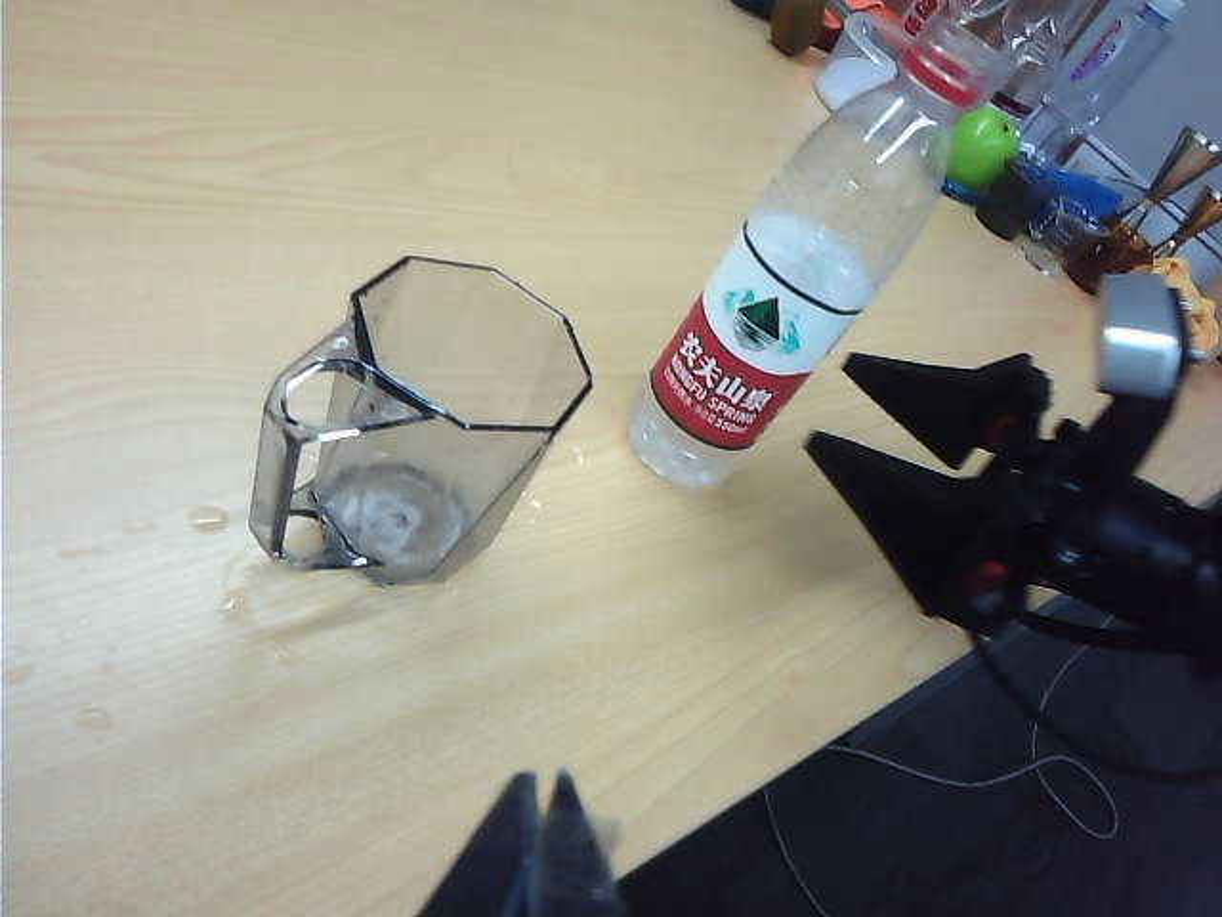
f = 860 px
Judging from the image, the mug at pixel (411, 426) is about 5.1 inches long.
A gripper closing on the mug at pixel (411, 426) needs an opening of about 3.5 inches.
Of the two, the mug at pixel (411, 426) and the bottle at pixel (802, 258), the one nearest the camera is the mug.
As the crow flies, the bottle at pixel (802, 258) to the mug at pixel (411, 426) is 6.5 inches.
